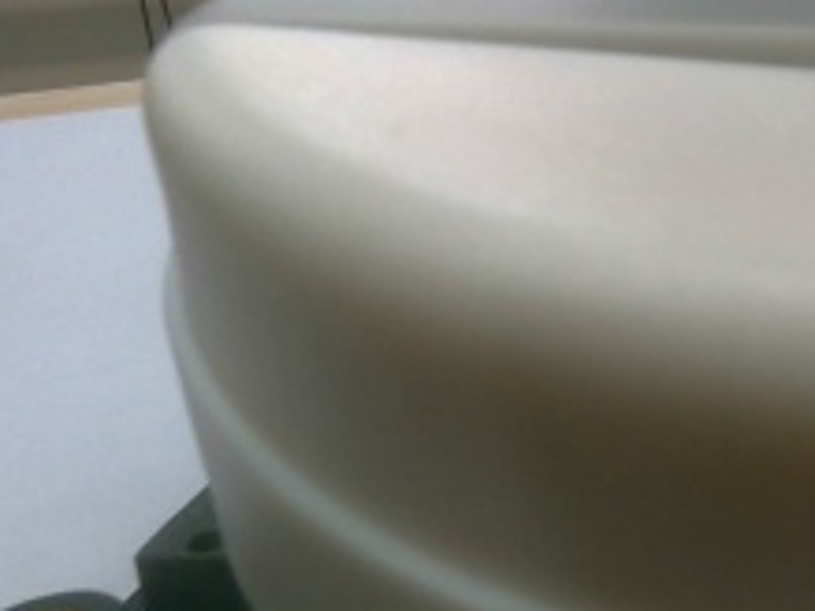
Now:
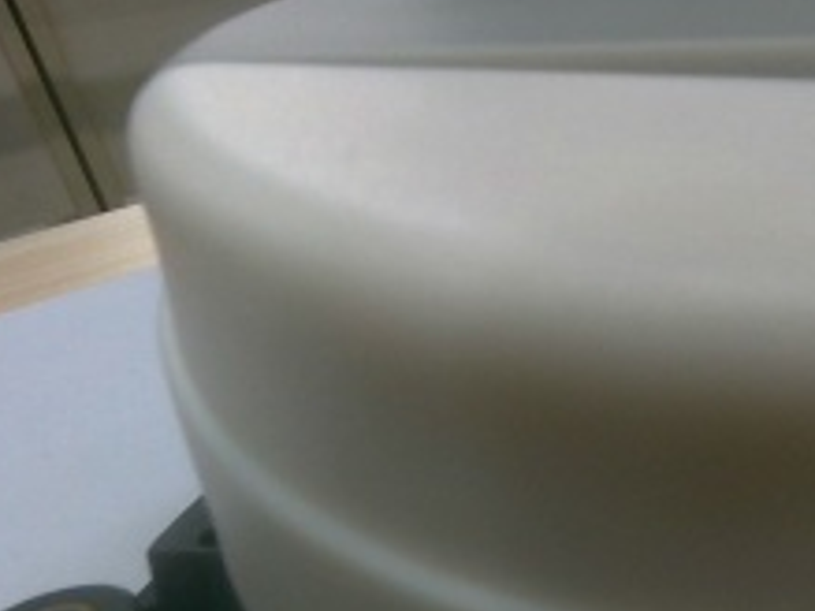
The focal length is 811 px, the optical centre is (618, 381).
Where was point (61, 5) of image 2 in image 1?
out of view
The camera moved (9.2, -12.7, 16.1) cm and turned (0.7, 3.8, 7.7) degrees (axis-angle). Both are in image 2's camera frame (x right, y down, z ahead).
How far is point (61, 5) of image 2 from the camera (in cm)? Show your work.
Match in image 1: out of view, so can't triangulate
Depth ≈ 109.1 cm
